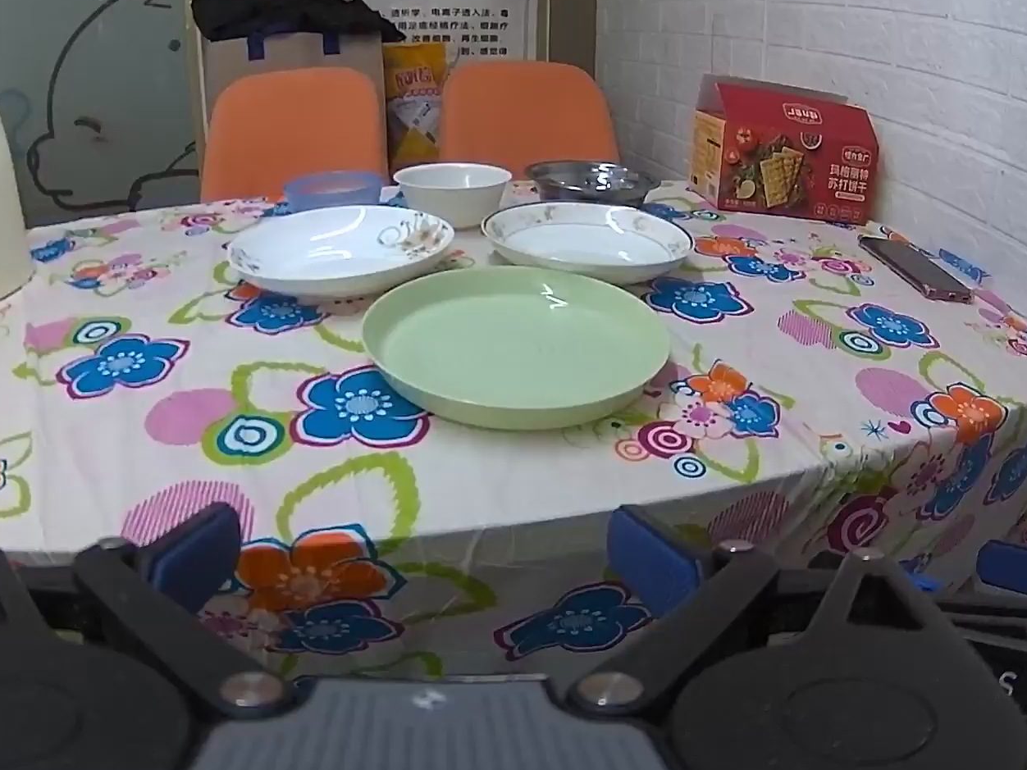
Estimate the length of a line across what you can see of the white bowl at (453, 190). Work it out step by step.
True span ≈ 9.5 cm
Edges: (403, 196), (503, 196)
Span in the image = 503 − 403 = 100 px
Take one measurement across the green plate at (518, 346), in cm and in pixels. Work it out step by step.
True span ≈ 17.9 cm
Edges: (366, 348), (671, 348)
Span in the image = 671 − 366 = 305 px
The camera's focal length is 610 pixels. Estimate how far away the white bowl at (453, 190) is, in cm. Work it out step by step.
Depth = focal length × true span ÷ span in the image = 610 × 9.5 ÷ 100 = 58.0 cm
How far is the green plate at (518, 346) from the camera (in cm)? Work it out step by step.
Depth = focal length × true span ÷ span in the image = 610 × 17.9 ÷ 305 = 35.8 cm
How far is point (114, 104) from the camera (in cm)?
146.0
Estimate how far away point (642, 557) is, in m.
0.120
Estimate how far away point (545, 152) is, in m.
1.168
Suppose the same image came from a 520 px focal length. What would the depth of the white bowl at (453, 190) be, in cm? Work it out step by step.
Depth = focal length × true span ÷ span in the image = 520 × 9.5 ÷ 100 = 49.4 cm
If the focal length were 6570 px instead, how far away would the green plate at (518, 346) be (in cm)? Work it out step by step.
Depth = focal length × true span ÷ span in the image = 6570 × 17.9 ÷ 305 = 385.6 cm
